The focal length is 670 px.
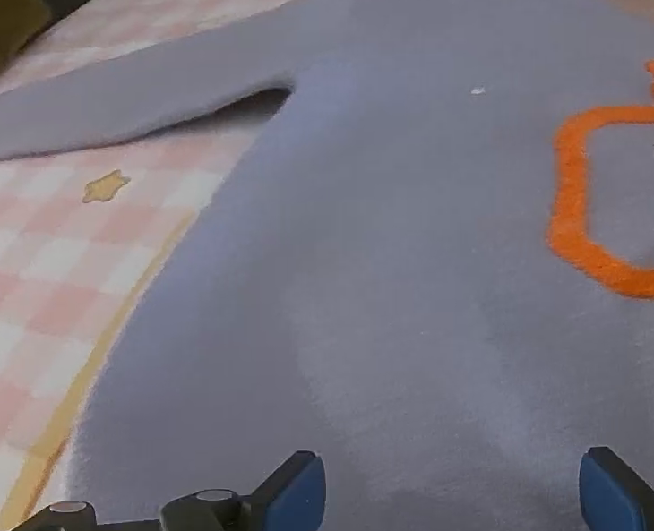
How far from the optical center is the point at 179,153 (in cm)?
32.8

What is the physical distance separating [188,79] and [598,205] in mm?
256

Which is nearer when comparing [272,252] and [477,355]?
[477,355]

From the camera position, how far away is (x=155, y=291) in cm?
23.7

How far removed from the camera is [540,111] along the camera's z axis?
28.0 cm

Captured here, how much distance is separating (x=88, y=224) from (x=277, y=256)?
11.5 cm

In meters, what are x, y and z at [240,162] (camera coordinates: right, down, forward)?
(-0.038, -0.045, 0.290)

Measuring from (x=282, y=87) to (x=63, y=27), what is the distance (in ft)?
1.059

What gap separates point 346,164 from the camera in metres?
0.274

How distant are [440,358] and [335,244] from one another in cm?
6.4

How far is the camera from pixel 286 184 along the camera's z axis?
0.893ft

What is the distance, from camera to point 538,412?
0.173m

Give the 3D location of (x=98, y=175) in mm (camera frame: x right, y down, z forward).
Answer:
(-119, -47, 332)

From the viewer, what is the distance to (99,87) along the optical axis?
41.1cm

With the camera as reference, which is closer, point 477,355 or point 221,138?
point 477,355

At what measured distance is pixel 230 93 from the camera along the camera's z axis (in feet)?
1.124

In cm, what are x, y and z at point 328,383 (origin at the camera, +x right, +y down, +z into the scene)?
(0.0, 3.4, 19.4)

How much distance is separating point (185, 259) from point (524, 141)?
0.143 metres

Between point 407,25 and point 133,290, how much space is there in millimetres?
216

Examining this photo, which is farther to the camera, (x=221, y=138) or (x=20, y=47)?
(x=20, y=47)

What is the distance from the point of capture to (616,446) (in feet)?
0.525

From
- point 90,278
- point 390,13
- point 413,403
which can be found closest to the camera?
point 413,403

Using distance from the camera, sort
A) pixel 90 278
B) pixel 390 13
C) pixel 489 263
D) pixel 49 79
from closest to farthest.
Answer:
1. pixel 489 263
2. pixel 90 278
3. pixel 390 13
4. pixel 49 79
